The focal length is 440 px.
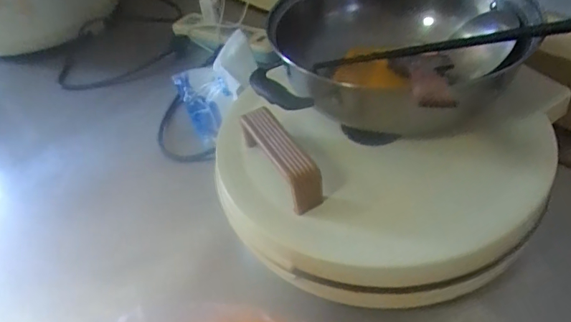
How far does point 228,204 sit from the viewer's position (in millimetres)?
440

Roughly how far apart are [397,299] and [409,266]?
0.152 ft

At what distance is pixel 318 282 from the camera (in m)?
0.39

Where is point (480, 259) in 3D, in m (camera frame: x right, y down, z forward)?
(0.162, 0.081, 0.367)

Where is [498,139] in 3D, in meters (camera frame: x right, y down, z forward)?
(0.207, -0.021, 0.432)

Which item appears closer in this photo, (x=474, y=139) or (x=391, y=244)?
(x=391, y=244)

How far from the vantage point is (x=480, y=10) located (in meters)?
0.49

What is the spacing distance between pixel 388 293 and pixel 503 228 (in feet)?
0.36

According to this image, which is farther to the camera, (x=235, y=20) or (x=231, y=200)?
(x=235, y=20)

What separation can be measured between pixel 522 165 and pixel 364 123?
5.92 inches

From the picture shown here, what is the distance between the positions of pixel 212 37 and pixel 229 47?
0.496 feet

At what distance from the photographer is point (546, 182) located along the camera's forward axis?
0.39 meters

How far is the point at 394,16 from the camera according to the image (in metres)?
0.56

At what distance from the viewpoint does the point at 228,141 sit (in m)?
0.49

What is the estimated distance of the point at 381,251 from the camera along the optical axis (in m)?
0.37

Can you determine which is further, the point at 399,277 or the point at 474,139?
the point at 474,139

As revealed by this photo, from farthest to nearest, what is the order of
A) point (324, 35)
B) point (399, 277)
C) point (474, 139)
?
point (324, 35), point (474, 139), point (399, 277)

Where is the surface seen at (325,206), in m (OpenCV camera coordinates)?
(0.036, 0.042, 0.406)

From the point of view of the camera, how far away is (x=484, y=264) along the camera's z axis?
1.222ft

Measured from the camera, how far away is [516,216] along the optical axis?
37.4 cm

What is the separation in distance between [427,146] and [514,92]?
0.10 metres

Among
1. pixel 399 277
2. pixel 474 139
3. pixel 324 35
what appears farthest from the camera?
pixel 324 35

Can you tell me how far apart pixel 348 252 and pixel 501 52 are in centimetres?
26.8
